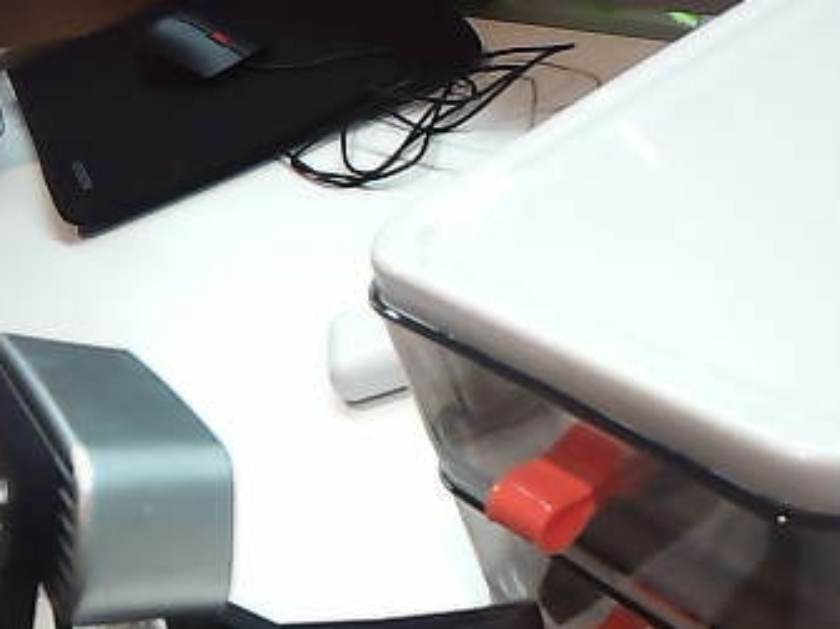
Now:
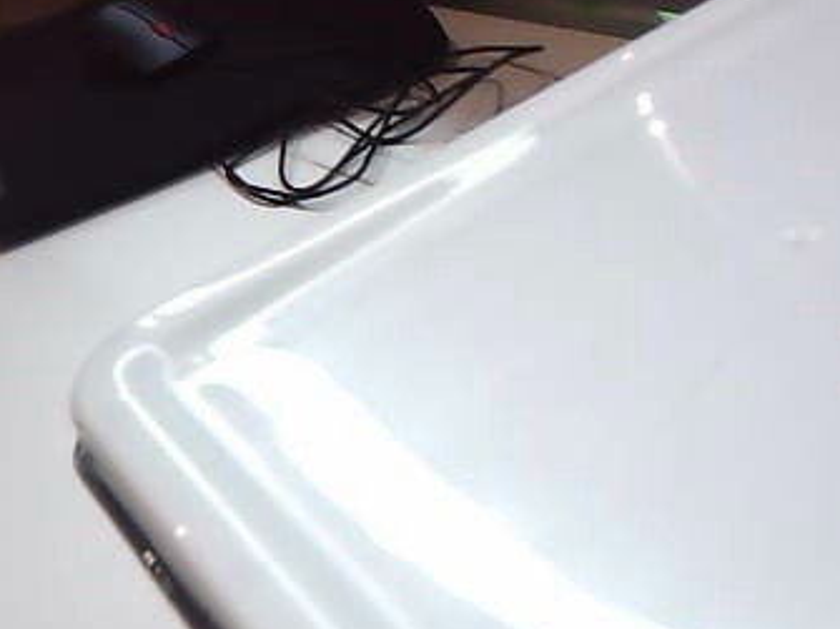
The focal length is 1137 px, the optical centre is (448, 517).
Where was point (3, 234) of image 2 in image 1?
[89, 221]
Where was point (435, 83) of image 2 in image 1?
[475, 81]
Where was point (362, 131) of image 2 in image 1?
[414, 123]
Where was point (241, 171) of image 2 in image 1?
[307, 160]
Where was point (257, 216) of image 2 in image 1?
[328, 197]
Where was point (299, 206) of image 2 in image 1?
[365, 187]
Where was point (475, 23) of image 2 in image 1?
[499, 29]
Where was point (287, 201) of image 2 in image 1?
[353, 184]
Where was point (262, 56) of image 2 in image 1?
[311, 60]
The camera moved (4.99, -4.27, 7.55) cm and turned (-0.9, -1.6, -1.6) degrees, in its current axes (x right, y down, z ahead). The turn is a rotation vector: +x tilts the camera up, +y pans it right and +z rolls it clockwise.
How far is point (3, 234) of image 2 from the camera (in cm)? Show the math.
In image 1: (89, 221)
Lens distortion: small
Corrected for the turn = (89, 221) rotated by (0.9, 1.6, 1.6) degrees = (131, 195)
Parallax in x = 131 − 3 = 128 px
Pixels from centre = 131 − 448 = -317 px
Depth = (focal length × move right − pixels from centre × move ahead) / parallax = (1137 × 4.99 − (-317) × 7.55) / 128 = (5673.63 − (-2393.35)) / 128 = 8066.98 / 128 = 63.0 cm
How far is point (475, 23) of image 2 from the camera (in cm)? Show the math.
In image 1: (499, 29)
Lens distortion: small
Corrected for the turn = (499, 29) rotated by (0.9, 1.6, 1.6) degrees = (545, 9)
Parallax in x = 545 − 475 = 70 px
Pixels from centre = 545 − 448 = 97 px
Depth = (focal length × move right − pixels from centre × move ahead) / parallax = (1137 × 4.99 − 97 × 7.55) / 70 = (5673.63 − 732.35) / 70 = 4941.28 / 70 = 70.6 cm
